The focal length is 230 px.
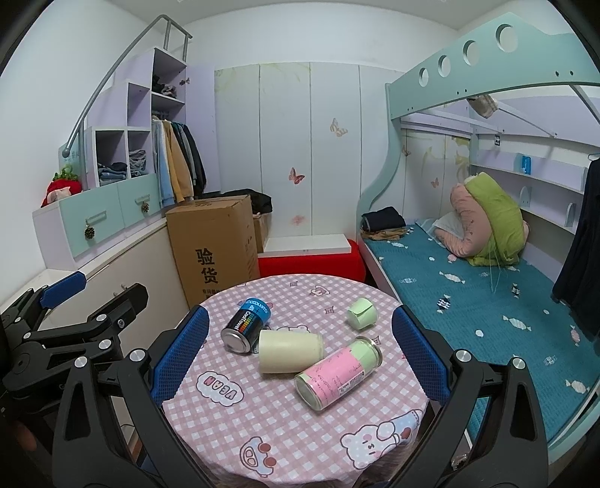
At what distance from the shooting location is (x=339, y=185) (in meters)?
1.803

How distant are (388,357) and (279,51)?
6.713 ft

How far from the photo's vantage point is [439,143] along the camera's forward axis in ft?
5.312

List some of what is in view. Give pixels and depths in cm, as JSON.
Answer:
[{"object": "pink-and-green jar", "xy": [338, 372], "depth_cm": 29.0}, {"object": "small green cup", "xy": [361, 312], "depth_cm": 43.2}, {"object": "blue can", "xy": [246, 325], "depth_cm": 40.6}]

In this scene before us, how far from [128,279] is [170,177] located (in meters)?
0.686

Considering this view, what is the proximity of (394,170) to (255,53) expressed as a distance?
4.977 ft

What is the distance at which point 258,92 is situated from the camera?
4.981 ft

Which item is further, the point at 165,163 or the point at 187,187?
the point at 187,187

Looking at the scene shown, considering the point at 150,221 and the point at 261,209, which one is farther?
the point at 261,209

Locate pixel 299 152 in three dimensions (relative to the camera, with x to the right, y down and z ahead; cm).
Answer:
(-0.9, -69.7, 170.3)

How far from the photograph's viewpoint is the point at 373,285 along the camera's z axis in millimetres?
1573

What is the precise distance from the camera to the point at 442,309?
86.3cm

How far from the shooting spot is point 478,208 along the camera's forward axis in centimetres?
116.9

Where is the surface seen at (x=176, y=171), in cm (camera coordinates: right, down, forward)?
(-78.5, -44.1, 125.4)

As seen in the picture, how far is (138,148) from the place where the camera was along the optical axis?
109.0cm

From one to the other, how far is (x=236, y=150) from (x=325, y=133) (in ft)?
2.329

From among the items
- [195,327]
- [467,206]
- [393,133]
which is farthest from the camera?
[393,133]

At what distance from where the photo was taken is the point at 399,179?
175.8 centimetres
